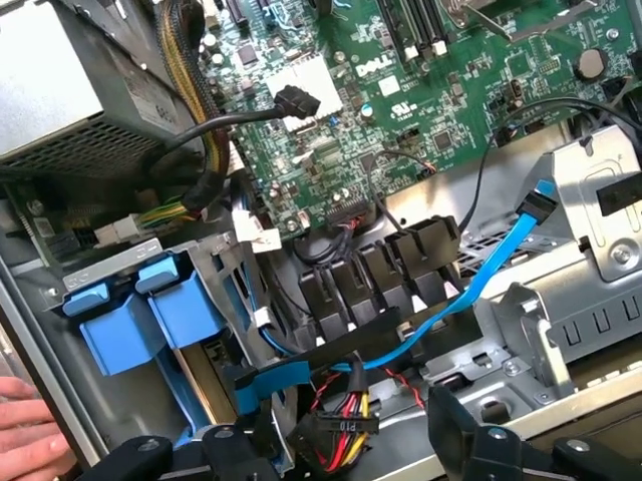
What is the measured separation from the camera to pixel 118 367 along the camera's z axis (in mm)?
171

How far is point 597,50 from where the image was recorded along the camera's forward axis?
295 millimetres

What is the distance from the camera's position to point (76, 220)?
199 millimetres

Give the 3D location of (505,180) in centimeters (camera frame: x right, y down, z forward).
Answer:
(15.1, -5.3, 32.2)

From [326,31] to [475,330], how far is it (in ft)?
0.764

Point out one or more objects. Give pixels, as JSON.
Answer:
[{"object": "blue flat cable", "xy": [471, 292]}]

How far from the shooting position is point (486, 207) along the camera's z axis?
1.064 feet

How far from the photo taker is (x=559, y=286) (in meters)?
0.233

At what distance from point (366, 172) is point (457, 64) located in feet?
0.348

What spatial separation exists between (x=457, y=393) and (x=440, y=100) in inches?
8.21

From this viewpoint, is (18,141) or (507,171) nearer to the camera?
(18,141)

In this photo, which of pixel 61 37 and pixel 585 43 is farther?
pixel 585 43

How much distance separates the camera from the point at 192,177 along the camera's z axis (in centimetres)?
28.1

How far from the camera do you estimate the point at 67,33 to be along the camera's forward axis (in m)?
0.147

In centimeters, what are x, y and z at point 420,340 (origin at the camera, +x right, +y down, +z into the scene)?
(5.9, 5.5, 23.0)

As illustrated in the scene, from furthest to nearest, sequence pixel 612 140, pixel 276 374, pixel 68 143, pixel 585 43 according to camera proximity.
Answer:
pixel 585 43 > pixel 612 140 > pixel 68 143 > pixel 276 374

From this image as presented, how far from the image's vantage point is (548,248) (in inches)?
9.36

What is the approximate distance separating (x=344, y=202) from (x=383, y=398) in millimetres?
143
